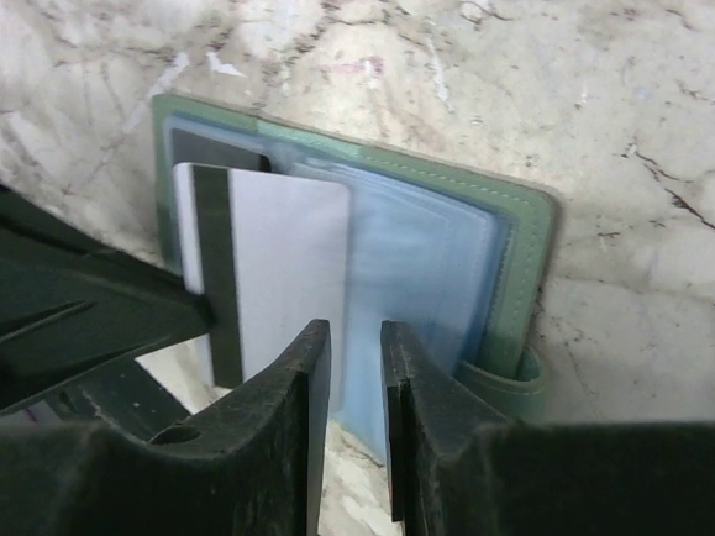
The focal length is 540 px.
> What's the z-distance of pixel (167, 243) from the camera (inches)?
Looks like 9.4 in.
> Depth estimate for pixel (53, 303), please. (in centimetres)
I'd estimate 17.0 cm.
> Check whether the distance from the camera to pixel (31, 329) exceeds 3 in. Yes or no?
Yes
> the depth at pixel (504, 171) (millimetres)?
Roughly 131 mm.
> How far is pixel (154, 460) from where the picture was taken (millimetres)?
About 41 mm.
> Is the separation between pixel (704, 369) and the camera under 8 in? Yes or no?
Yes
